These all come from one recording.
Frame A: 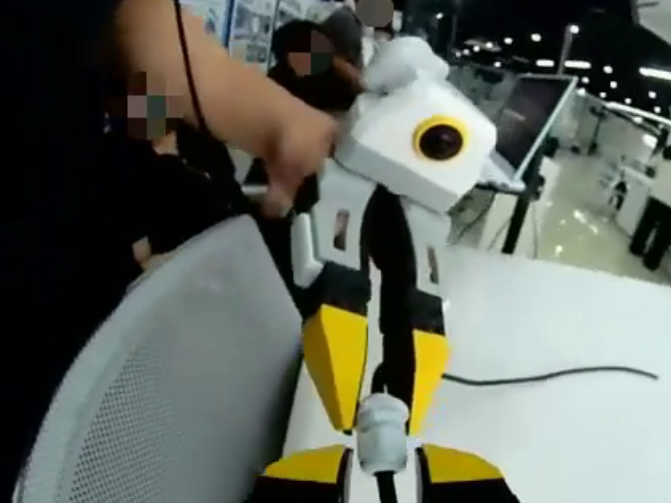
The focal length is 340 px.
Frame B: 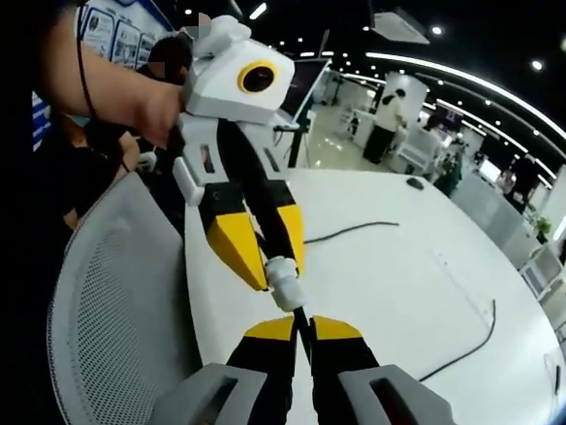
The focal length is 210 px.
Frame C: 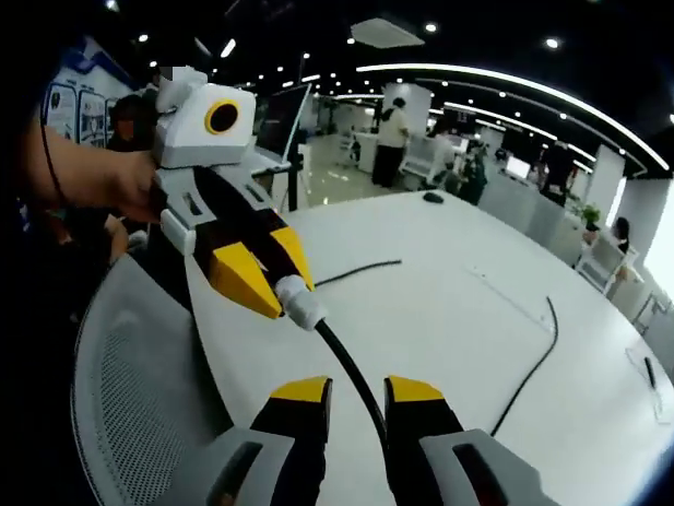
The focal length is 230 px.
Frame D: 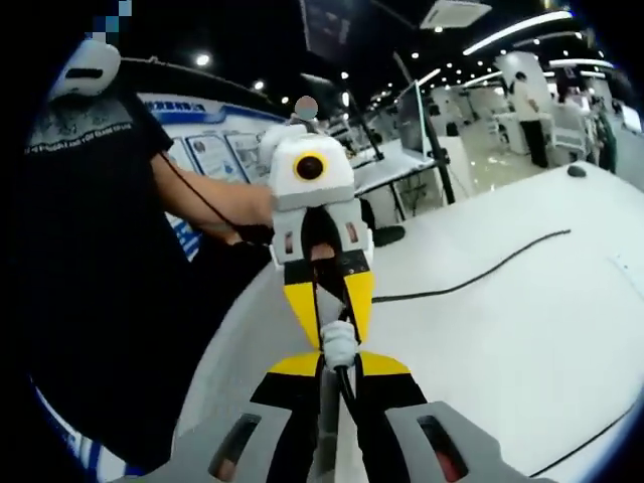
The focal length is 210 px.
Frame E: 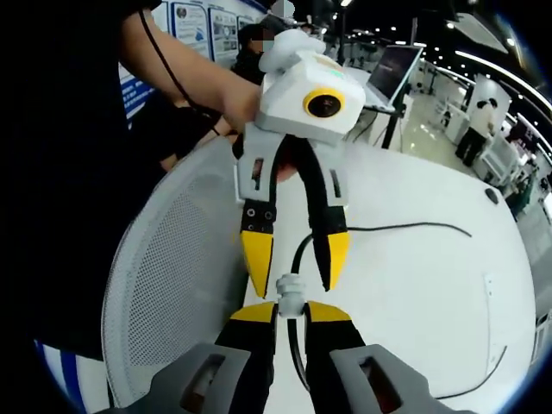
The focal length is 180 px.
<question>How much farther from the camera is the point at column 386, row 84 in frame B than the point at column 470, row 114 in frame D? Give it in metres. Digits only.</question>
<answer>0.873</answer>
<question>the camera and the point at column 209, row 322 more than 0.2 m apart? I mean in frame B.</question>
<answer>yes</answer>
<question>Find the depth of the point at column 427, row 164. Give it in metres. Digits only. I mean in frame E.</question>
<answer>0.491</answer>
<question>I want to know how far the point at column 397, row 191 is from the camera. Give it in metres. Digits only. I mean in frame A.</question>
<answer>0.178</answer>
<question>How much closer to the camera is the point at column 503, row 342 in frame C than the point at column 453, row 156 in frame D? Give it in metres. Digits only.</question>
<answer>1.232</answer>
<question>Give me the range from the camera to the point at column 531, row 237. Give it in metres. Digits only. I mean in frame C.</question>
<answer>0.801</answer>
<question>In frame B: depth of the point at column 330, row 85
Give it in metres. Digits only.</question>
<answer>4.952</answer>
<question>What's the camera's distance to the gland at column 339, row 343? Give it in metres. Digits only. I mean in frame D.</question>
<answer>0.115</answer>
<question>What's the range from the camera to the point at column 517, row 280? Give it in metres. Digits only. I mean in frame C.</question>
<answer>0.502</answer>
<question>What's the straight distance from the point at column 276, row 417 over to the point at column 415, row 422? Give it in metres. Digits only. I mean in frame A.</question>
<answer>0.234</answer>
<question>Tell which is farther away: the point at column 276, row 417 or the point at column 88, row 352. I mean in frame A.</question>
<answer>point at column 276, row 417</answer>
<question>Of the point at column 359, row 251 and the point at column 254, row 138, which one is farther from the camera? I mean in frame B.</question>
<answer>point at column 359, row 251</answer>
